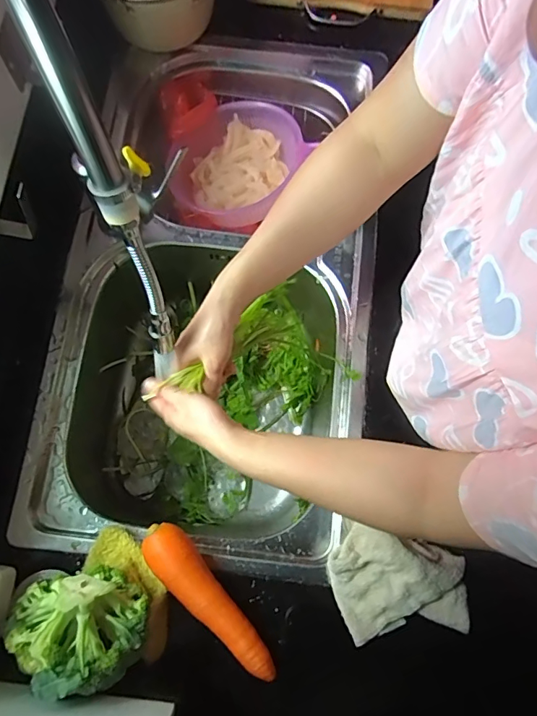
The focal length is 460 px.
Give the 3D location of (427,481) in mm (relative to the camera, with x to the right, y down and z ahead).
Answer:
(132, 104, 379)

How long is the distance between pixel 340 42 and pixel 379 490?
72.2cm

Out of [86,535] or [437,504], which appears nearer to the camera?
[437,504]

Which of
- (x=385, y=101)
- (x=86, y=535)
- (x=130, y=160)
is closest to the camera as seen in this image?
(x=130, y=160)

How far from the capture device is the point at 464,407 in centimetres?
36.8

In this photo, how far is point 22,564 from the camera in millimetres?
506

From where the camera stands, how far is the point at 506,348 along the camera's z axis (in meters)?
0.307

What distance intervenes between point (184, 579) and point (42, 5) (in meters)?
0.509

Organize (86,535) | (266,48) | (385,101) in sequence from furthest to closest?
(266,48) > (86,535) > (385,101)

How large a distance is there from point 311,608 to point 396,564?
0.112m

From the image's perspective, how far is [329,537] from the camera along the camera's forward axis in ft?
1.833

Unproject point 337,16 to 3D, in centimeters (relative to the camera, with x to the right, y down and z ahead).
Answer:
(10.9, -54.4, 79.9)

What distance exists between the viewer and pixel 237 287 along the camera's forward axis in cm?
47.8

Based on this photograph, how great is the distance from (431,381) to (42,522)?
472 mm

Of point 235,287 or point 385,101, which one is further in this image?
point 235,287

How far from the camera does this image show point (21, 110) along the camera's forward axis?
0.609 meters

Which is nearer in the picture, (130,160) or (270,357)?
(130,160)

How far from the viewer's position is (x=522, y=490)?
0.893 feet

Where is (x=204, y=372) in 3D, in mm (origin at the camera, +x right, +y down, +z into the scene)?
(-72, 18, 505)

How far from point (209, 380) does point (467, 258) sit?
0.282m

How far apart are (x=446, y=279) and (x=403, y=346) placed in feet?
0.388

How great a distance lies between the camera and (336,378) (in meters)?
0.624

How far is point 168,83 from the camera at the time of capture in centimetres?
75.7
